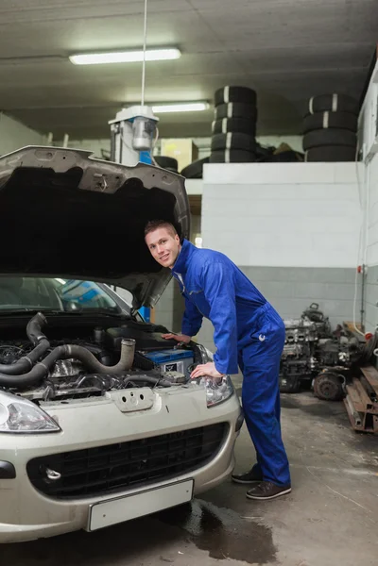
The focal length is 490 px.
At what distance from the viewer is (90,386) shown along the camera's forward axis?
7.21ft

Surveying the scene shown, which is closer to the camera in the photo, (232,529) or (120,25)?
(232,529)

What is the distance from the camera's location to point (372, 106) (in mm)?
5746

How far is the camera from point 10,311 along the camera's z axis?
3.00 meters

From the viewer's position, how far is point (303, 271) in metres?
6.78

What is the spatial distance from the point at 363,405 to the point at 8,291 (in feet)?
9.47

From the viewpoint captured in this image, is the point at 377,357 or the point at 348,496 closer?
the point at 348,496

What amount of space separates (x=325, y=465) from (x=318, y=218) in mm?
4089

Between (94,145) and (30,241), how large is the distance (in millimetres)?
8892

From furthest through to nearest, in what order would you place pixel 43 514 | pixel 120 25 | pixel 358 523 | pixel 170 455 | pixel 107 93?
pixel 107 93
pixel 120 25
pixel 358 523
pixel 170 455
pixel 43 514

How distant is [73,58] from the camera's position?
23.2 ft

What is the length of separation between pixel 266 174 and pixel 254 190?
27 centimetres

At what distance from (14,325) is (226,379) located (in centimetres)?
123

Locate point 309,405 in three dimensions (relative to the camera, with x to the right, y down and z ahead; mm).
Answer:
(1223, 1242, 4984)

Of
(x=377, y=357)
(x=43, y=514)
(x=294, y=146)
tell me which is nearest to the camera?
(x=43, y=514)

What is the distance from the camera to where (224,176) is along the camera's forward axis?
274 inches

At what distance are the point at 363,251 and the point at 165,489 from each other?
5.33 m

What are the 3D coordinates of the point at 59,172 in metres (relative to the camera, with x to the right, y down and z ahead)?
(-0.60, -0.51, 2.27)

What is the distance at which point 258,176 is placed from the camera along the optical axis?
270 inches

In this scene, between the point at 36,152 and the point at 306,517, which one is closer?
the point at 36,152

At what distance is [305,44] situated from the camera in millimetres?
6508

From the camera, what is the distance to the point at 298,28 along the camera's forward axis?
6078 millimetres

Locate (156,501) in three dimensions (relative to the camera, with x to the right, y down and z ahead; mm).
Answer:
(-134, 897, 2014)
